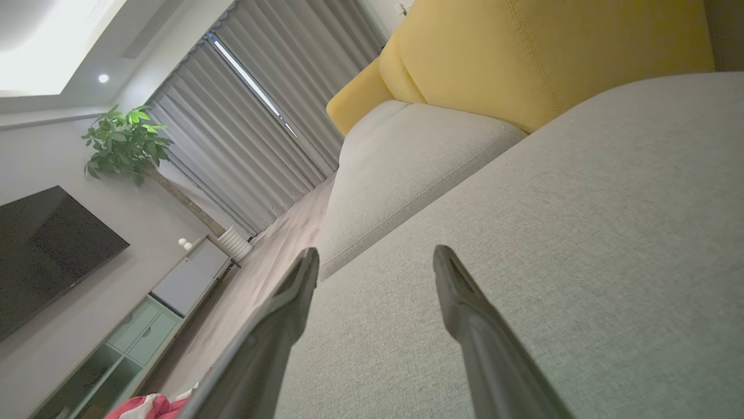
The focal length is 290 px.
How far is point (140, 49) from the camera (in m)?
2.90
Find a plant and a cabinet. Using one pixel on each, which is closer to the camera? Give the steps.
Plant: at (125, 140), depth ≈ 265.8 cm
Cabinet: at (115, 355), depth ≈ 173.8 cm
Comparison: 173.8 < 265.8
Closer to the camera: cabinet
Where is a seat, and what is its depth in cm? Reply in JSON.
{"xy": [580, 244], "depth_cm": 22.2}
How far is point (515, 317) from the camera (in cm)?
21.1
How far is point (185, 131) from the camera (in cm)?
342.3
